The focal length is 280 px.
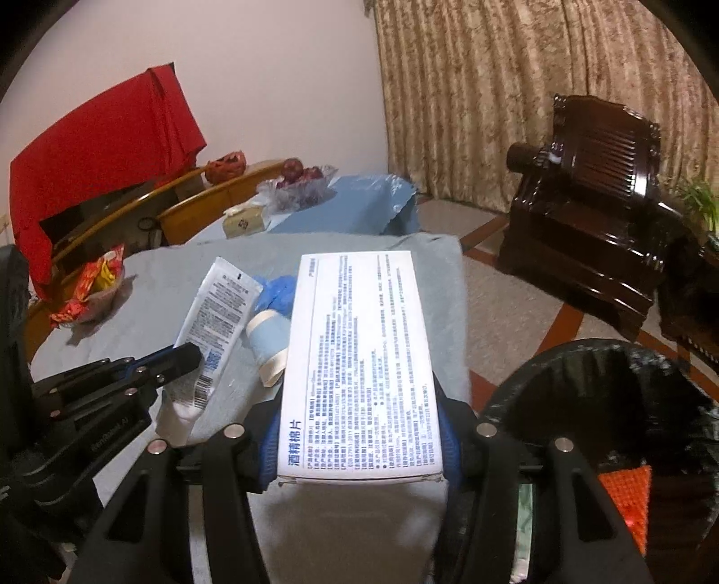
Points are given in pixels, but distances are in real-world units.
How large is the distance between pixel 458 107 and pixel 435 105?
0.197m

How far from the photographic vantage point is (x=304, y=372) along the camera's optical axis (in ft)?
0.317

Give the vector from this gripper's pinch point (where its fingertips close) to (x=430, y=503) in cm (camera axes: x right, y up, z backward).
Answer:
(5.0, -10.6, -2.9)

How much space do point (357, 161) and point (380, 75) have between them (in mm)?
921

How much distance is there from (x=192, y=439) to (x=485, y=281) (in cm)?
124.9

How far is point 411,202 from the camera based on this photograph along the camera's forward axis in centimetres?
100.6

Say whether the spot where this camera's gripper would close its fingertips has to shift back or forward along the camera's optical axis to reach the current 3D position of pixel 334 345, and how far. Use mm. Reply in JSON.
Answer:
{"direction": "back", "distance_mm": 26}

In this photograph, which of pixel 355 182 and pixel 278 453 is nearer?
pixel 278 453

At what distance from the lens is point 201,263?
579 millimetres

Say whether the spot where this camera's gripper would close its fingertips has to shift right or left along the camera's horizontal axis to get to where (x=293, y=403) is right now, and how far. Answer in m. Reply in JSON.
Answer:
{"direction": "left", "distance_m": 0.024}

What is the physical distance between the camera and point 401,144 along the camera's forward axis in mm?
2177

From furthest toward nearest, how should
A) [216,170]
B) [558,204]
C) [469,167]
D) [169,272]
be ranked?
[469,167] → [216,170] → [558,204] → [169,272]

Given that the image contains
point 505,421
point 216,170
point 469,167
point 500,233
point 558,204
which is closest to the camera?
point 505,421

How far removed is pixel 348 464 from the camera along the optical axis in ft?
0.251

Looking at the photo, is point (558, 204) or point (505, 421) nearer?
point (505, 421)

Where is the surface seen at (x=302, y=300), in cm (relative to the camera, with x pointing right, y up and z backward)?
(-2.4, 0.2, -11.6)

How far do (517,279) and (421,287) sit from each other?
3.408 ft

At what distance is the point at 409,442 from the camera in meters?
0.081

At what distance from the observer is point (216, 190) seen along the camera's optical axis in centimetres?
118.3

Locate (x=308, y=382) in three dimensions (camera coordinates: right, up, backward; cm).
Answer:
(-1.8, -2.7, -9.4)

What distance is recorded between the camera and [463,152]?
1.802 metres

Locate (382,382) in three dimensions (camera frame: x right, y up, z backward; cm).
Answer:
(0.8, -2.7, -9.4)

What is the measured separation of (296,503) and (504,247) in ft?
4.252

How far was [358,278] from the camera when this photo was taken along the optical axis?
0.122 m

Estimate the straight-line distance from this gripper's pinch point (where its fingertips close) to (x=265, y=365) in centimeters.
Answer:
18.3

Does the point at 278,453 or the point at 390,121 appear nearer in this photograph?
the point at 278,453

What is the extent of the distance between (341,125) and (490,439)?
93.70 inches
